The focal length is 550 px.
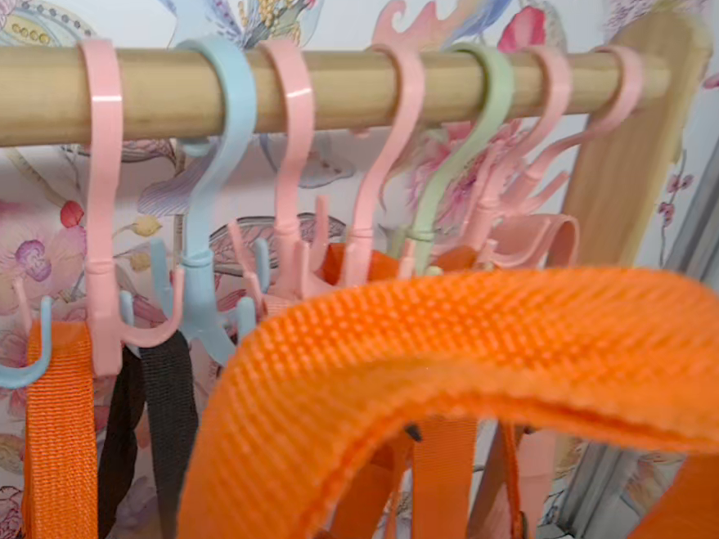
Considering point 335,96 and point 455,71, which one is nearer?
point 335,96

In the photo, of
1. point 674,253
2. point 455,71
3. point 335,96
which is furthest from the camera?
point 674,253

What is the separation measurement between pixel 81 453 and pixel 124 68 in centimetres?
12.6

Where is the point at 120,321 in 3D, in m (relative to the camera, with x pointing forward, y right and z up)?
(0.192, -0.089, -0.018)

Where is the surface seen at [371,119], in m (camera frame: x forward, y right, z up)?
(0.245, 0.002, 0.057)

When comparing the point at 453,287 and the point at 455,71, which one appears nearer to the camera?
the point at 453,287

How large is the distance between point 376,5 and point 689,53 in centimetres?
20.1

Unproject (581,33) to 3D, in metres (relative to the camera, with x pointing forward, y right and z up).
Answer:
(0.580, 0.177, 0.186)

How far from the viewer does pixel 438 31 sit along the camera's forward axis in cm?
50.1

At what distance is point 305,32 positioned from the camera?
1.434 ft

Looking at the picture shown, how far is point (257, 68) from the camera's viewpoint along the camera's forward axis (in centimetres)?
20.2

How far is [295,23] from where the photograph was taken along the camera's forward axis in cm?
43.1

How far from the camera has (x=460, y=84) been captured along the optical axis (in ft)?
0.878

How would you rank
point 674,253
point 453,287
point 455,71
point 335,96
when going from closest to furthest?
point 453,287
point 335,96
point 455,71
point 674,253

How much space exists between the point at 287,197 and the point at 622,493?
76.4 centimetres

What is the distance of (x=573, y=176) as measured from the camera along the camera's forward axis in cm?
41.0

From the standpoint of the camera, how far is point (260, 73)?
0.203 meters

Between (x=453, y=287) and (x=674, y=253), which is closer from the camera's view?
(x=453, y=287)

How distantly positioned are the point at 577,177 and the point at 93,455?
336 millimetres

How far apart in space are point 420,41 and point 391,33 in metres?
0.028

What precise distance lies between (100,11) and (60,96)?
0.789 ft

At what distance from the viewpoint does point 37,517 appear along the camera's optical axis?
0.177 metres

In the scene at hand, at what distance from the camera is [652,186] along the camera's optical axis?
0.388 meters
